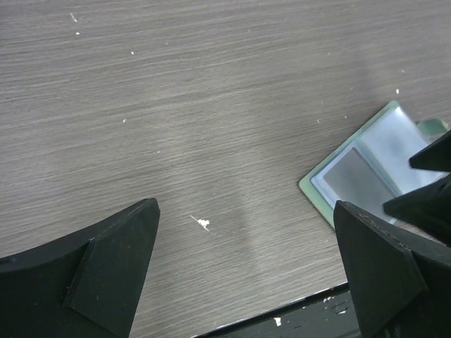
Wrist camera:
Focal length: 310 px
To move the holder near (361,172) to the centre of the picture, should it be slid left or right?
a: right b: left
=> b
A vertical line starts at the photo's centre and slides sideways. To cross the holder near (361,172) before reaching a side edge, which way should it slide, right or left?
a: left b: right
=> b
